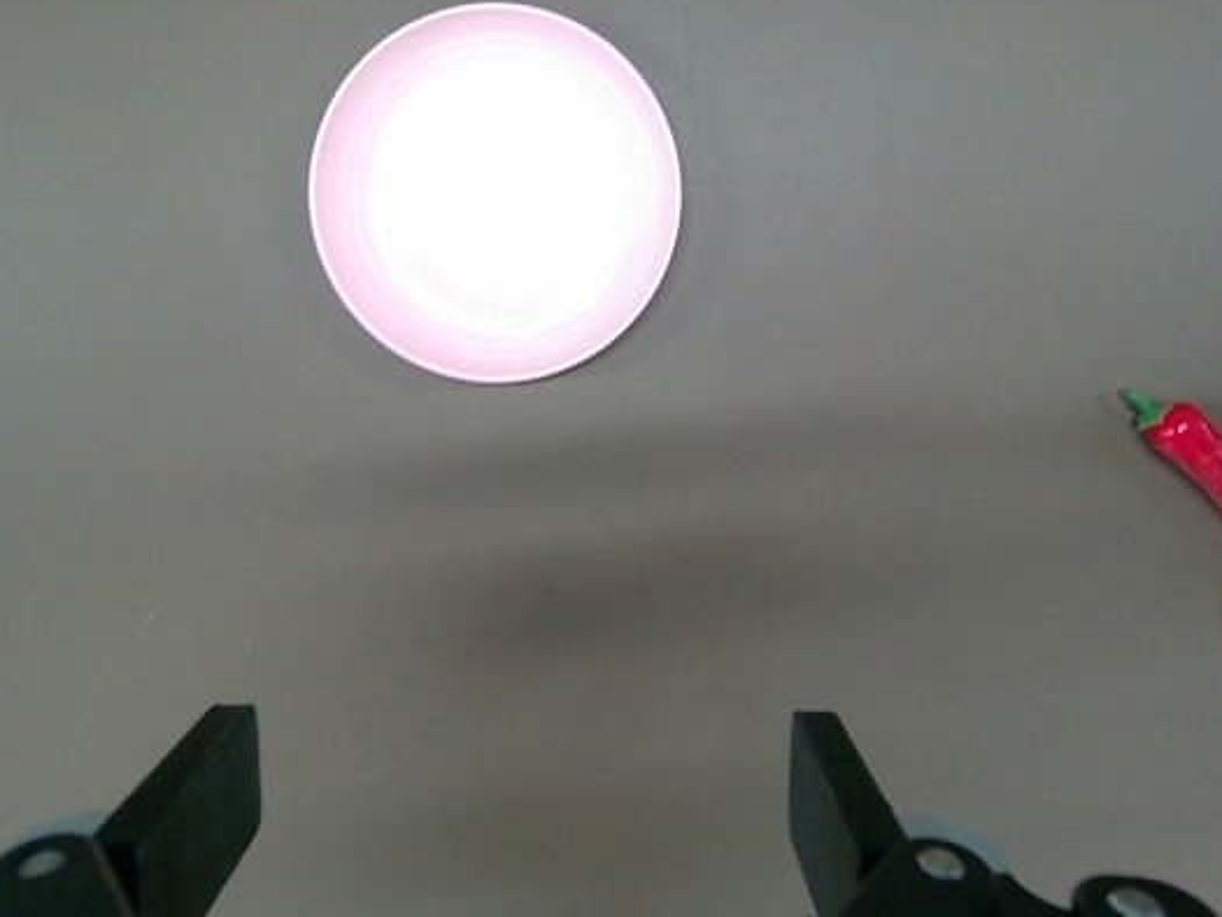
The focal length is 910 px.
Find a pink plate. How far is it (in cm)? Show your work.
Position in the image: (496, 168)
Edge pixels: (363, 60), (628, 325)
Size in the image = √((628 - 363)² + (325 - 60)²) = 375 px
Real size ≈ 19.5 cm
Depth = focal length × real size / size in the image = 910 × 19.5 / 375 = 47.3 cm
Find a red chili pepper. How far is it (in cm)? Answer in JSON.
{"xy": [1174, 429], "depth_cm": 48.5}
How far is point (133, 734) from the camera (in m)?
0.54
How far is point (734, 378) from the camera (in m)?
0.51
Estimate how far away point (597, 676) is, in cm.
52.9
